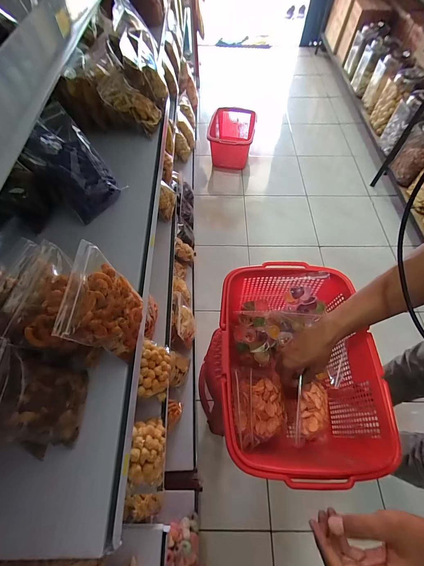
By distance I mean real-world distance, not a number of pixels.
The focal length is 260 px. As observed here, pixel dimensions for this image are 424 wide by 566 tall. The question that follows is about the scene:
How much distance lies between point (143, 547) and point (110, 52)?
1.029 m

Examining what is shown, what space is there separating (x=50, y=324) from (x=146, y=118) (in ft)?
1.717

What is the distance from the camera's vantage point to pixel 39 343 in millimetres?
281

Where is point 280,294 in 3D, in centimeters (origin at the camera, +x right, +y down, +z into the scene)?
(17.5, 3.0, 67.6)

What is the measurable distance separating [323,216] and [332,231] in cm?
13.0

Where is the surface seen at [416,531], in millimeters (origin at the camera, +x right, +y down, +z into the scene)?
(227, 276, 293)

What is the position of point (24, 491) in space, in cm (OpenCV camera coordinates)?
(-21.5, 23.9, 30.2)

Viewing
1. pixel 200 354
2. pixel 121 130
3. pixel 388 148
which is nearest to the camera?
pixel 121 130

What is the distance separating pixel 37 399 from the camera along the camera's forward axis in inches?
10.51

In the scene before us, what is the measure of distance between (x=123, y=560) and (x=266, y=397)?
1.264 ft

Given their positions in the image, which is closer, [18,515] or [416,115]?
[18,515]

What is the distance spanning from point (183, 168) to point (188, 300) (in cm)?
105.1

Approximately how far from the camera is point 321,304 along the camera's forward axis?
2.138 ft

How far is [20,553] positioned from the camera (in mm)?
264

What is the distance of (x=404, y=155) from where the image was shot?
5.005 feet

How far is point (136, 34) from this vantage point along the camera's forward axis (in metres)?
0.682

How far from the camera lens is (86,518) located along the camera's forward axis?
282mm

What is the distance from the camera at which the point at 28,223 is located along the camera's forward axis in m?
0.465

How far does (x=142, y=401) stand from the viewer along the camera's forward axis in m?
0.571

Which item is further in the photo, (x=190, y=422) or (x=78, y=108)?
(x=190, y=422)

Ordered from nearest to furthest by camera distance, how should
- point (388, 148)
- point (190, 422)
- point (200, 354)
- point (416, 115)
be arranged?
point (190, 422) < point (200, 354) < point (416, 115) < point (388, 148)

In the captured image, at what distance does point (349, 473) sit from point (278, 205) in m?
1.652
